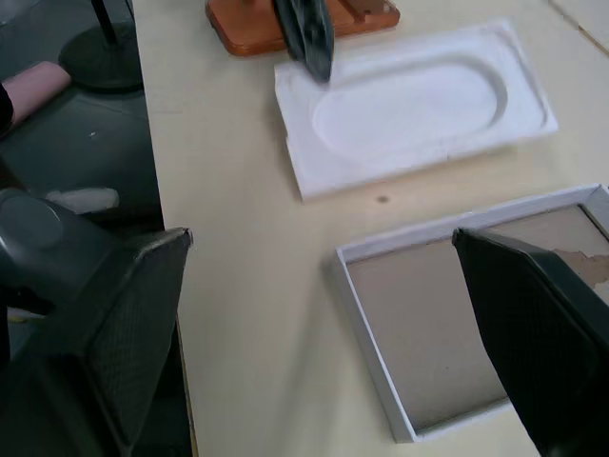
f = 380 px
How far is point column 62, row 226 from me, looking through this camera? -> 37.2 centimeters
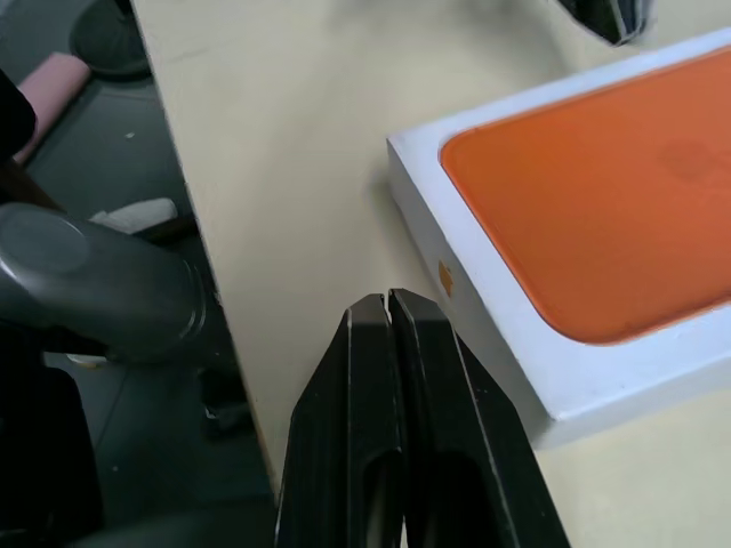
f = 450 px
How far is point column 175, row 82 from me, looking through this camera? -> 19.5 centimeters
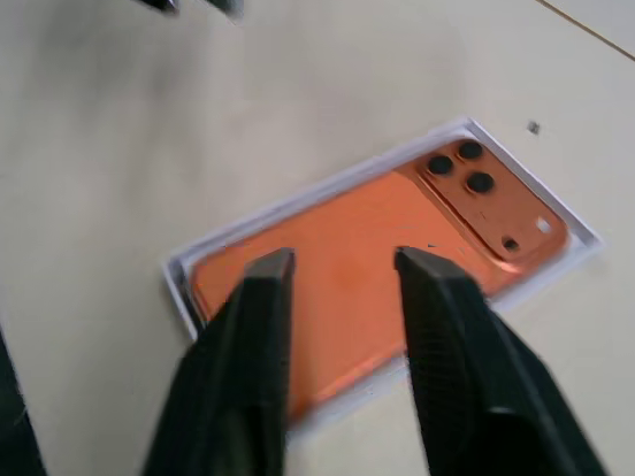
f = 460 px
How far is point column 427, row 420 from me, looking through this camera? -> 7.7 centimeters
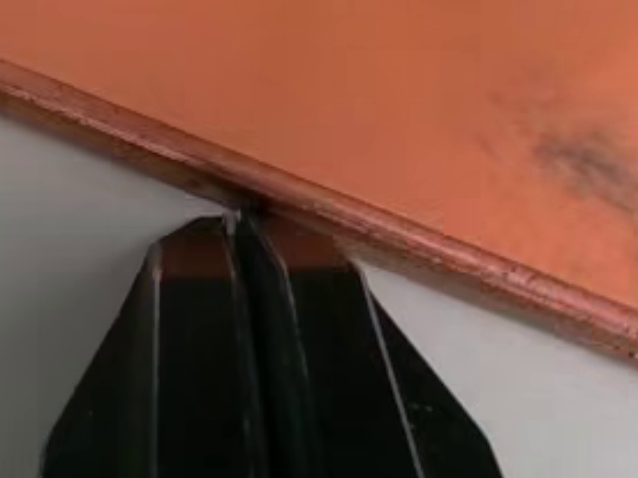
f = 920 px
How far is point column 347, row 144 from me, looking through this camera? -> 9.9 centimeters
